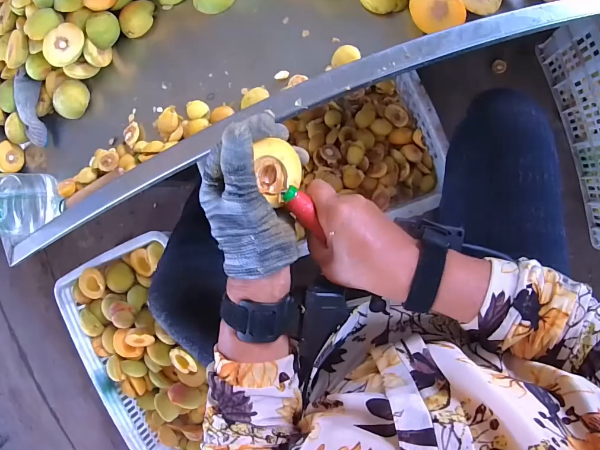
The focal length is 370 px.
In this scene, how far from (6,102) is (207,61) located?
14.57 inches

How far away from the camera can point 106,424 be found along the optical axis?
1.001 metres

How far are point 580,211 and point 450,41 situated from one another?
2.222 feet

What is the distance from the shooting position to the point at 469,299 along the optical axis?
9.81 inches

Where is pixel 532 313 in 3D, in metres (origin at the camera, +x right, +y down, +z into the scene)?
(0.179, 0.065, 0.233)

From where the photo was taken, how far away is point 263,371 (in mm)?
293

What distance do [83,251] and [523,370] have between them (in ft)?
3.605

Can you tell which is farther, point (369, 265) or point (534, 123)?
point (534, 123)

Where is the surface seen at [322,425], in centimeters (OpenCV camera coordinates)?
(2.0, 15.5, 25.2)

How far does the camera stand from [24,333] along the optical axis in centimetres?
104.0

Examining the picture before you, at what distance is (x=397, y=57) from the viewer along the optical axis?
0.327 m

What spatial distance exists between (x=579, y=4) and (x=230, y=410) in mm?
592

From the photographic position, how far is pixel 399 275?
0.854 feet

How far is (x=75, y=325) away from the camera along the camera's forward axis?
0.665m

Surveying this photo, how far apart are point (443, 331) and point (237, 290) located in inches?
7.80

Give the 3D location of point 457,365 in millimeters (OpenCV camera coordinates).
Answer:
(115, 99, 233)

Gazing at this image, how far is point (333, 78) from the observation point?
0.341 meters

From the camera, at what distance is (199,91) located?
42.5 cm

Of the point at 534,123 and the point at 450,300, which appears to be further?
the point at 534,123

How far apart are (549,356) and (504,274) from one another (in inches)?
3.10
